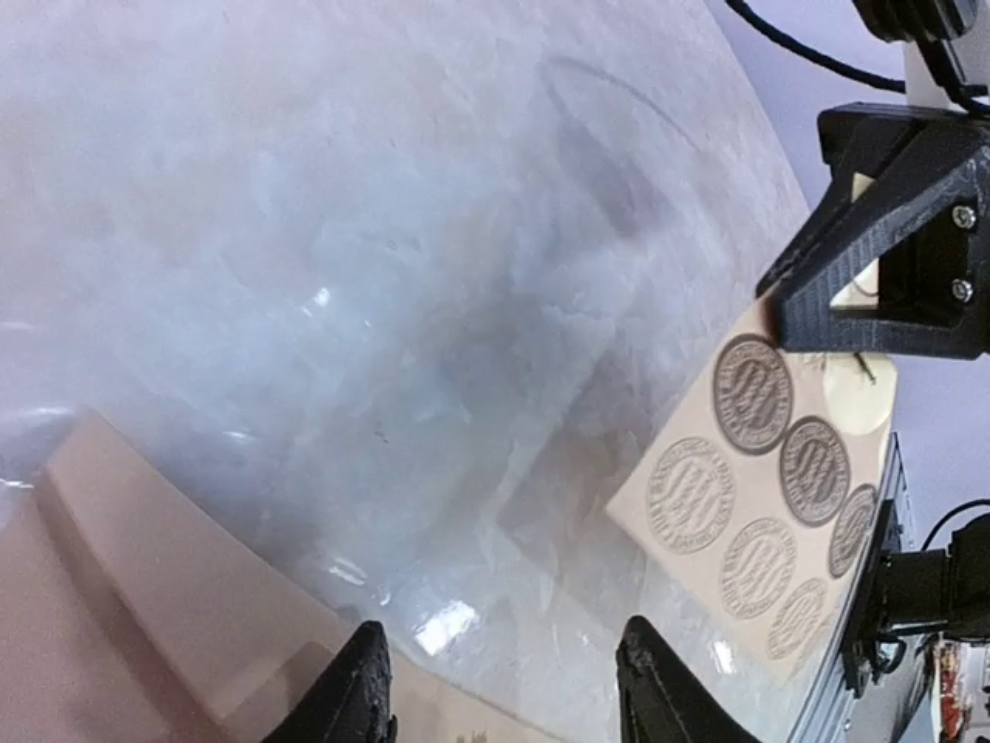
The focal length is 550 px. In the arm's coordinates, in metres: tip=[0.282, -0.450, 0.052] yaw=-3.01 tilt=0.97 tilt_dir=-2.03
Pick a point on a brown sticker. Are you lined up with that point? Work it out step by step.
Brown sticker: pixel (692, 488)
Spot straight below the gripper: (407, 621)
Error right in the image ~ 0.037 m
Error up in the image ~ 0.029 m
Image right, in the arm's axes = (cos(yaw), sin(yaw)) = (cos(-3.01), sin(-3.01)) = (-0.991, -0.131)
Image up, in the arm's axes = (-sin(yaw), cos(yaw)) = (0.131, -0.991)
Move = error right * image right + error up * image up = 0.037 * (-0.991, -0.131) + 0.029 * (0.131, -0.991) = (-0.033, -0.034) m
New position = tip + move = (0.282, -0.450) + (-0.033, -0.034) = (0.249, -0.484) m
Distance to move = sqrt((-0.033)**2 + (-0.034)**2) = 0.047 m
Lined up (within 0.02 m)? 0.047 >= 0.02, so no
